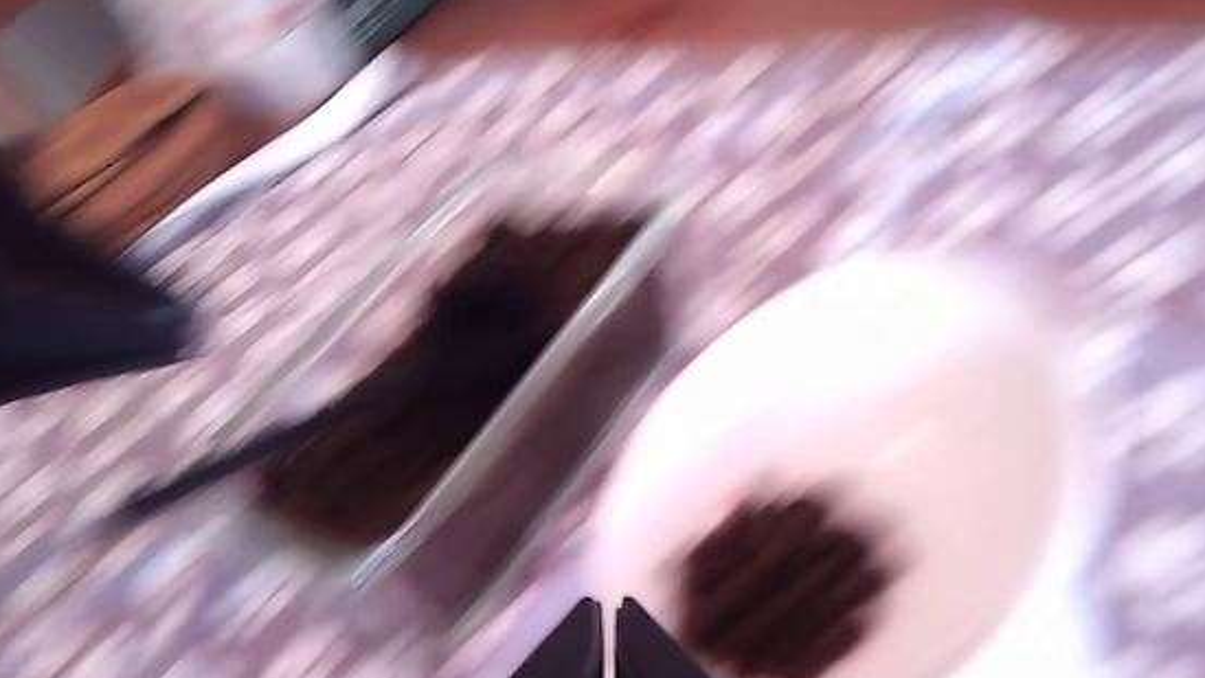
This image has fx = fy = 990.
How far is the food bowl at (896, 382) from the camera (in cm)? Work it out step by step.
Physical size ≈ 13.1 cm
Opposite edges: (702, 354), (1089, 668)
Size in the image = sqrt((1089 - 702)^2 + (668 - 354)^2) = 498 px
Depth = focal length * physical size / size in the image = 990 * 13.1 / 498 = 26.0 cm
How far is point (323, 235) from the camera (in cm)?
58.3
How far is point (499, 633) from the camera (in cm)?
33.1
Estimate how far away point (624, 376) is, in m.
0.362
